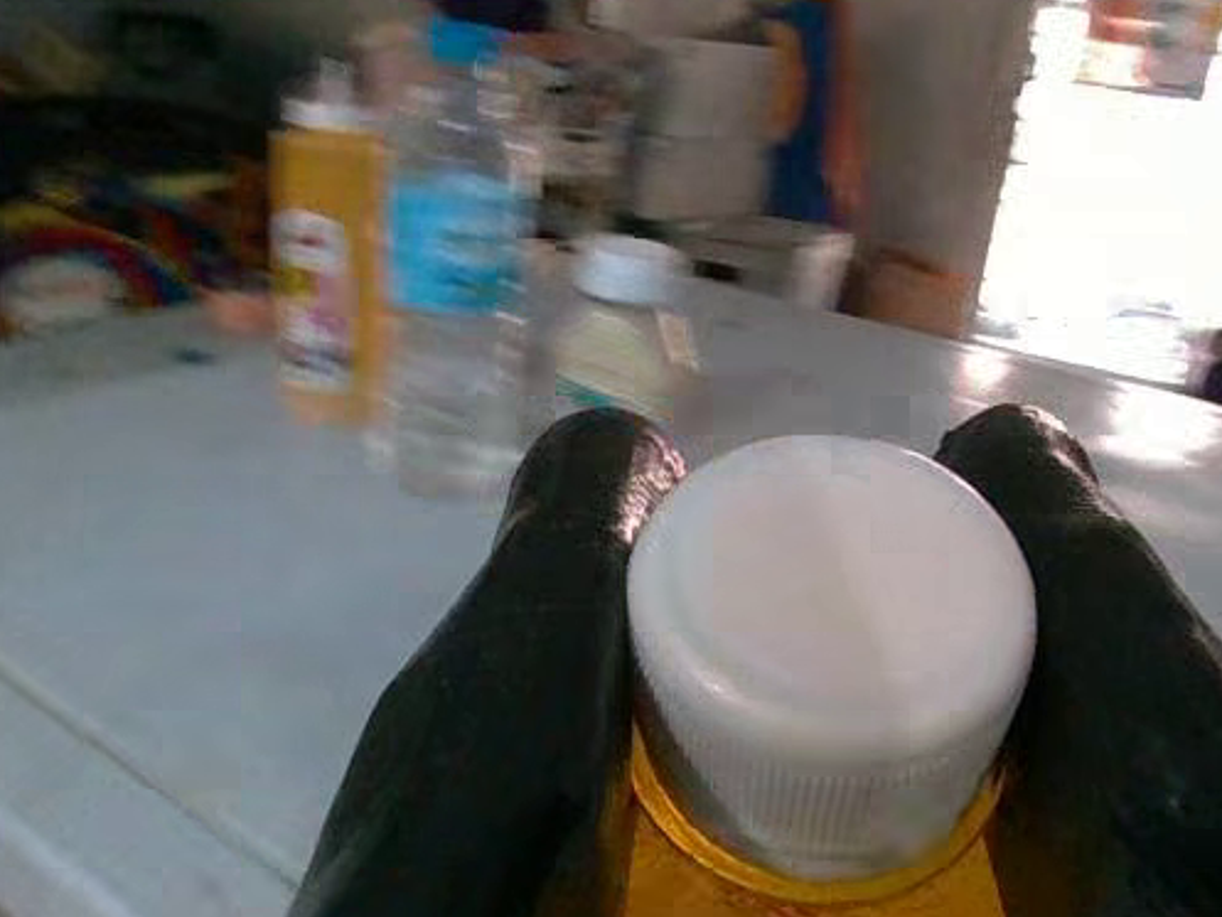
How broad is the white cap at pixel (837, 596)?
About 2.5cm.

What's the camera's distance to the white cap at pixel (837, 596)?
The camera is 6.4cm from the white cap at pixel (837, 596).

